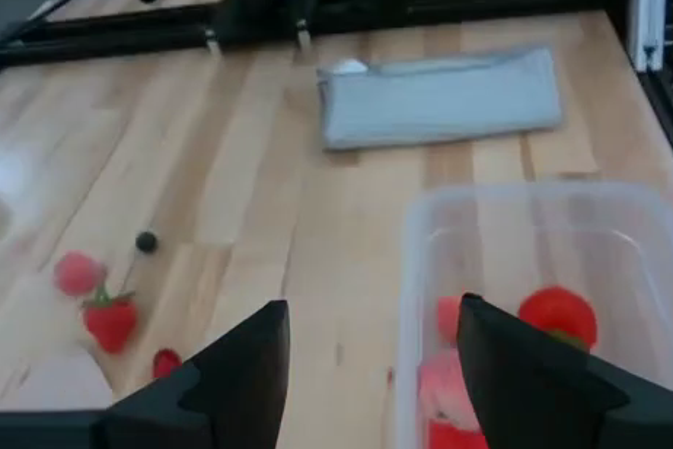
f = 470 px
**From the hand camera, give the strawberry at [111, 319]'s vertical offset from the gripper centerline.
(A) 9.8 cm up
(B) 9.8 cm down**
B

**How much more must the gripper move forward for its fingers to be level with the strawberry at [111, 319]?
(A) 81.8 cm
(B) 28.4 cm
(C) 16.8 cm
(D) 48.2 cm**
C

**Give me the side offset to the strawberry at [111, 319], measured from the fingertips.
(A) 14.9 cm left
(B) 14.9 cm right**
A

